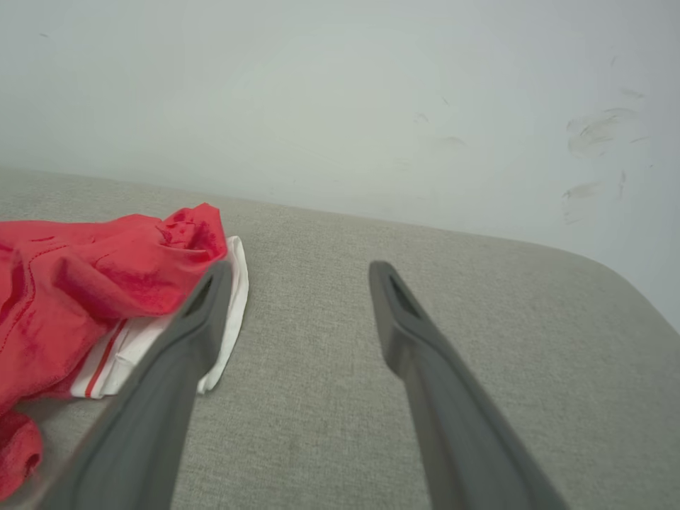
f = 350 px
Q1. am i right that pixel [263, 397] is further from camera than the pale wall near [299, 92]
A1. No.

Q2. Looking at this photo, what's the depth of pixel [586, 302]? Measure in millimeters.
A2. 361 mm.

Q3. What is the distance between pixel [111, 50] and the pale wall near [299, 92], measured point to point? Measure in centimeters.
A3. 30.0 cm.

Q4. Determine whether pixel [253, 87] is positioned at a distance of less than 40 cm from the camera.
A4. No.

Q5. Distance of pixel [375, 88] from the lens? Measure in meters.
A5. 0.501 m.

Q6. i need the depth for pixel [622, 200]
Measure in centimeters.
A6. 57.3 cm.

